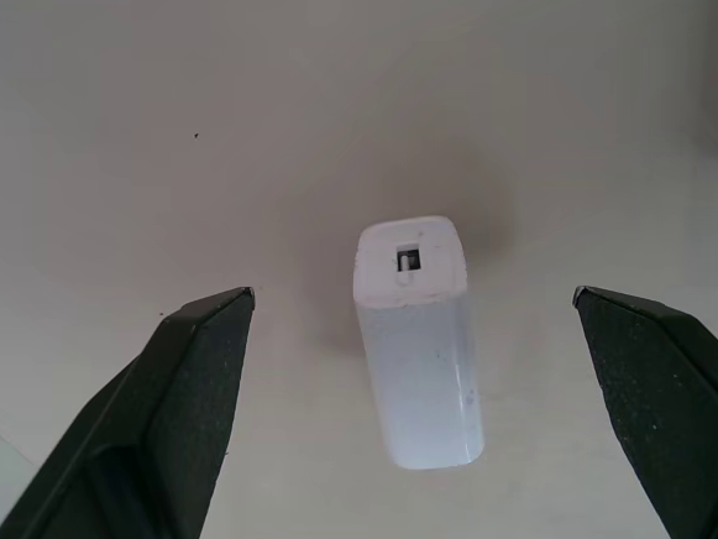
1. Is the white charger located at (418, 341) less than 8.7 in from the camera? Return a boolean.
True
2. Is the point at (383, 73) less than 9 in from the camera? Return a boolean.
True
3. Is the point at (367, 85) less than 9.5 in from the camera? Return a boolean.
True
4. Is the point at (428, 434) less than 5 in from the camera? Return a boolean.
True
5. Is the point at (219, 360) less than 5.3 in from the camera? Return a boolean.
True
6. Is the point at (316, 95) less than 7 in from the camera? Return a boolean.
True
